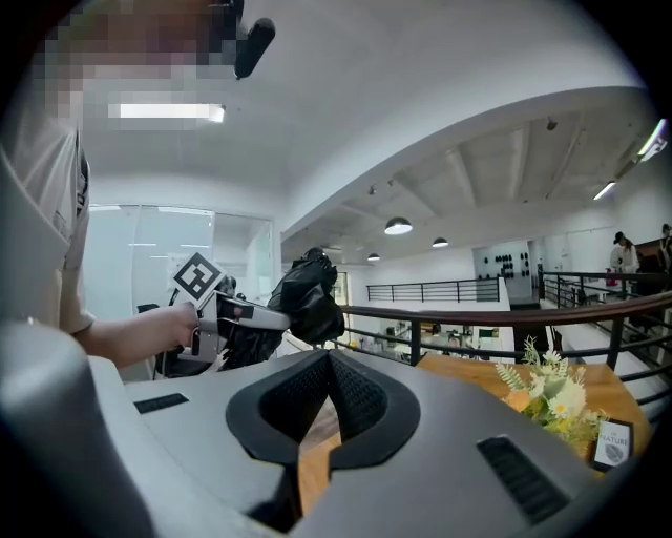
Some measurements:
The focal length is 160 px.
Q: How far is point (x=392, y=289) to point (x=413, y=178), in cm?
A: roughly 518.1 centimeters
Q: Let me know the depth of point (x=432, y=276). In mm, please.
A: That's 6189 millimeters.
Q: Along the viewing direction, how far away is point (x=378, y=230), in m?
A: 6.361 meters.
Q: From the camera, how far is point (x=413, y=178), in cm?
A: 350.6 centimeters from the camera.
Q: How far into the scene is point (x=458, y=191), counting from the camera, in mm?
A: About 3852 millimeters from the camera.
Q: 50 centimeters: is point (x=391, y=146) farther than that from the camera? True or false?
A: true
